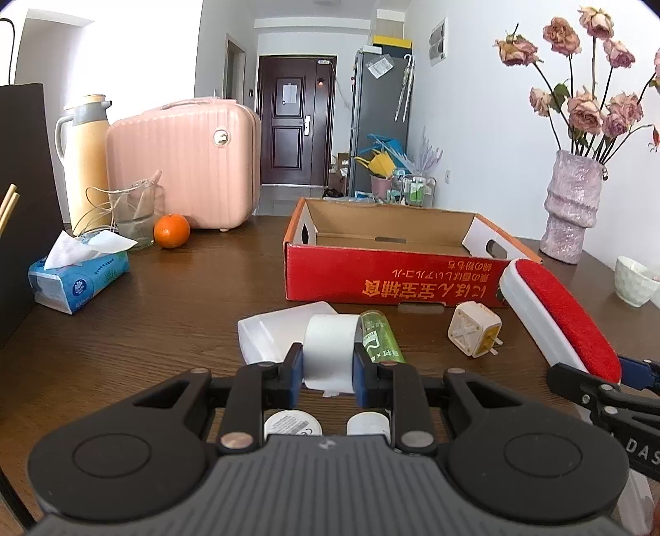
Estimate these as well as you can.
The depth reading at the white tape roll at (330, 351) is 0.4 feet.
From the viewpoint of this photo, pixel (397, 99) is 8.7 feet away.
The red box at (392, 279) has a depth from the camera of 1.1 feet.
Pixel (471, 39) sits 4.1 feet from the camera.
